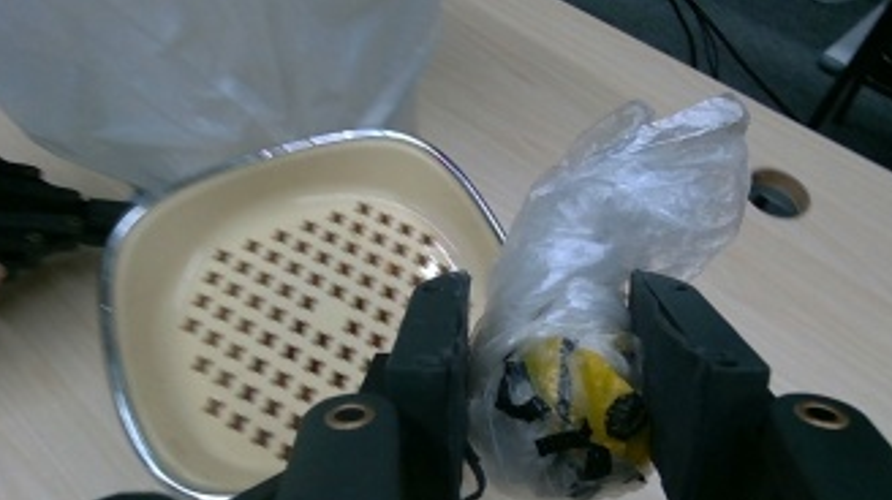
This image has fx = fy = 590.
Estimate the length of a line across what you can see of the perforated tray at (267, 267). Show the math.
Physical span ≈ 15.0 cm
Edge pixels: (117, 409), (440, 156)
Span in the image = √((440 − 117)² + (409 − 156)²) = 410 px
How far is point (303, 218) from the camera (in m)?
0.261
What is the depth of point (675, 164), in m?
0.125
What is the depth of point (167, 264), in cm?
23.6
